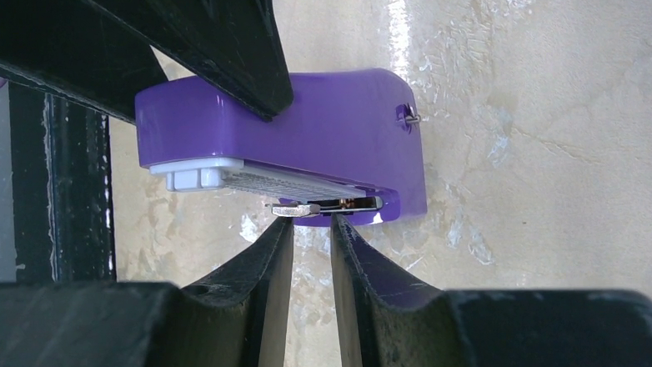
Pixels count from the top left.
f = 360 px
Query: Is the gripper lined up with the purple stapler to within 3.5 centimeters? Answer in JSON.
Result: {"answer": true}
Query: How far forward along the gripper's axis does the purple stapler sit relative to the gripper's fingertips (centimetres)? Answer in JSON.
Result: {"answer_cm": 2.7}
